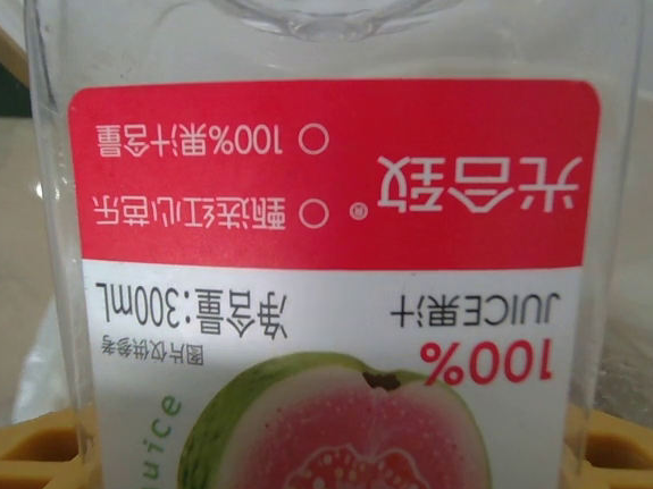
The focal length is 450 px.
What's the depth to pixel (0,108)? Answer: 69.1cm.
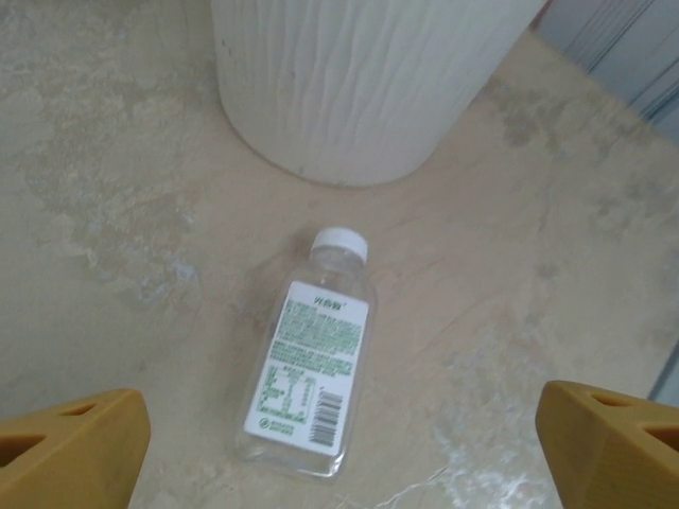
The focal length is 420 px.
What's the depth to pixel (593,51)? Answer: 58.7cm.
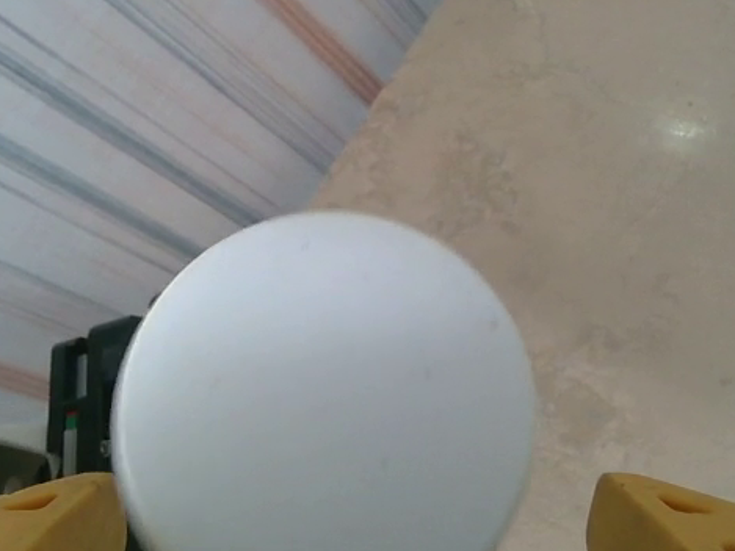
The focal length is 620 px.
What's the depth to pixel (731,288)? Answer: 39.7cm.
